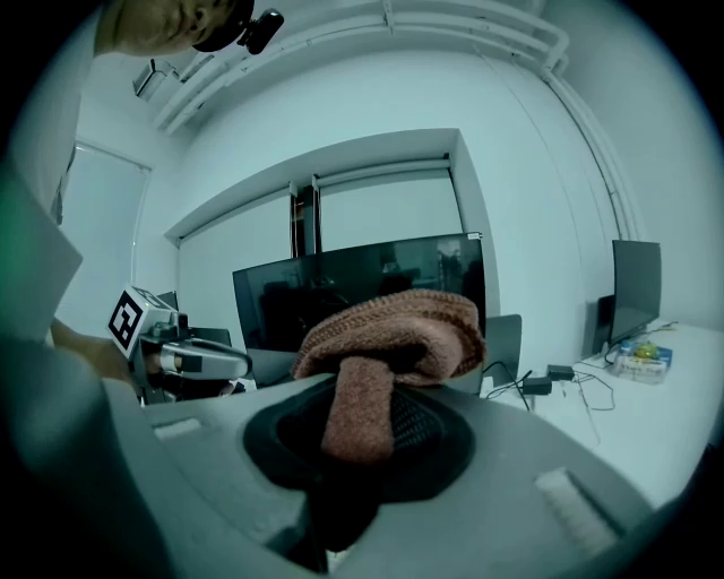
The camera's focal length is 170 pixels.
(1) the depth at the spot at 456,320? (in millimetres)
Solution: The camera is 80 millimeters from the spot at 456,320.
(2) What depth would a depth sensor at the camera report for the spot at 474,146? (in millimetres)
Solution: Depth: 510 millimeters.
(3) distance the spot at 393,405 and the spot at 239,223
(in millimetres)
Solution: roughly 1237 millimeters
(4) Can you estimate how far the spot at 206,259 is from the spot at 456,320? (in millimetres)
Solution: It's about 1483 millimeters.
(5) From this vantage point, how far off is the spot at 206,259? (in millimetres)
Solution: Estimated at 965 millimeters.
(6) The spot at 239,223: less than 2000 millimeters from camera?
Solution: yes
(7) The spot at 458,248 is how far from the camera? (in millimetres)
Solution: Estimated at 298 millimeters.
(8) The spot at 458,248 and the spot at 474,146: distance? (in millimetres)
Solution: ~621 millimeters
